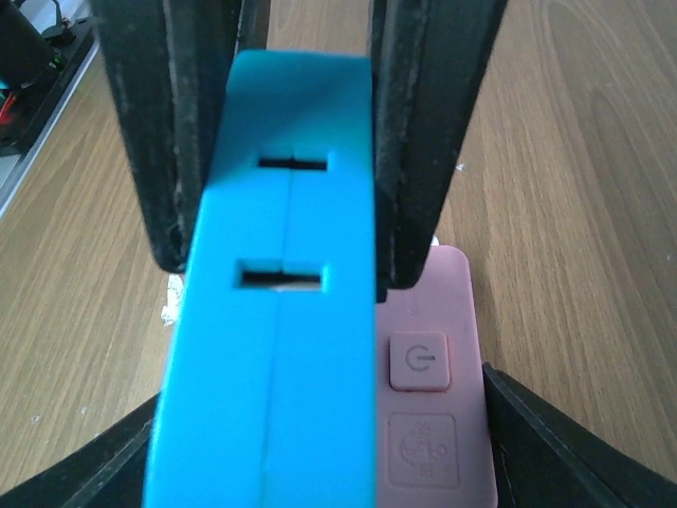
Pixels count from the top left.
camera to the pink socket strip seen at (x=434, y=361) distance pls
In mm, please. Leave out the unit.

83

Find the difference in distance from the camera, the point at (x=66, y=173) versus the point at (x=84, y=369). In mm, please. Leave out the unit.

99

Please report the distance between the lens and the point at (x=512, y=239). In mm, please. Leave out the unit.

199

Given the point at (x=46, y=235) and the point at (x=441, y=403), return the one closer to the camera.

point at (x=441, y=403)

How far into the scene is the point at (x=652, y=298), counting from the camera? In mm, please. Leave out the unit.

170

